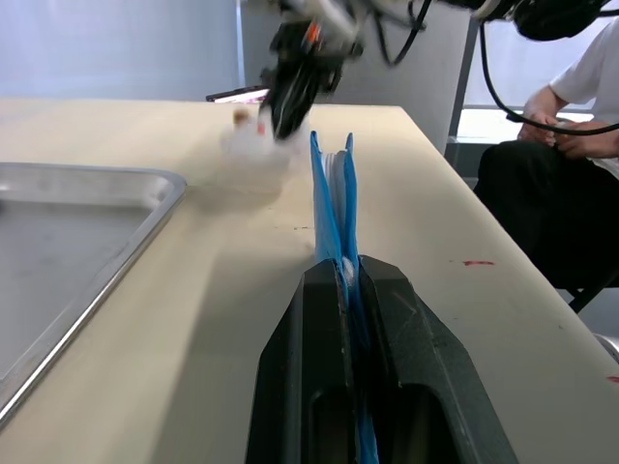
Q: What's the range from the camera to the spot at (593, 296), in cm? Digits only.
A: 87.9
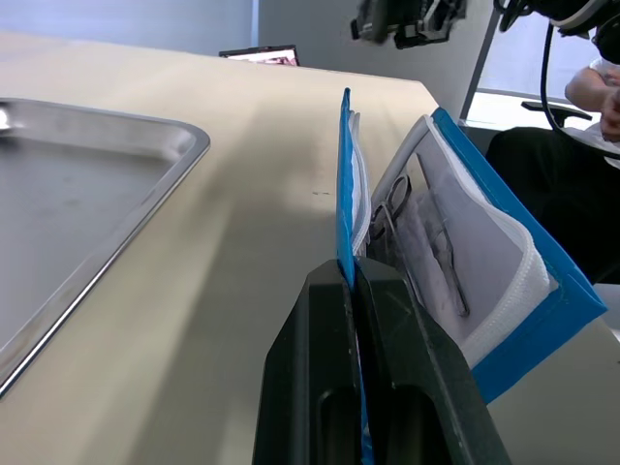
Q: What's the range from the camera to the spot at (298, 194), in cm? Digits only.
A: 27.8
